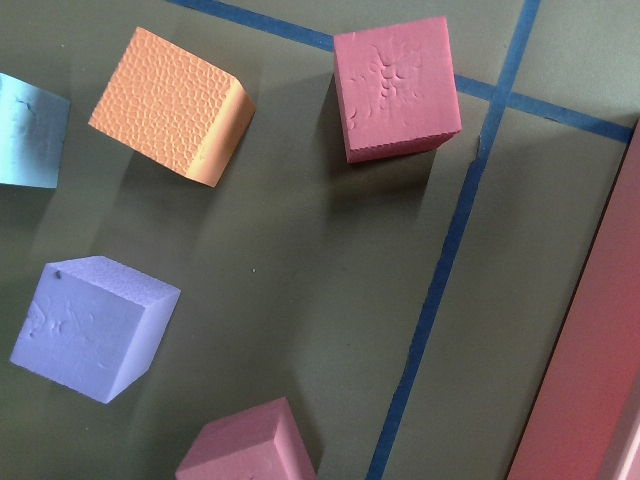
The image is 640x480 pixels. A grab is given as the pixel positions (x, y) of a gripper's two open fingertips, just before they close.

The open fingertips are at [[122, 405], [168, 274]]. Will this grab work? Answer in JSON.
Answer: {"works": true}

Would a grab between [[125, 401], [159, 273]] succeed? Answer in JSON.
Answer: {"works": true}

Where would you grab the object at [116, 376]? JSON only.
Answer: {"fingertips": [[70, 248], [166, 348]]}

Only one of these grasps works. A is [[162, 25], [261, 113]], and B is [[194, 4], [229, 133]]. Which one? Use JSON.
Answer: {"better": "A", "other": "finger_hits_object"}

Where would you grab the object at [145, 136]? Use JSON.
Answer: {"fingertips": [[189, 42], [191, 192]]}

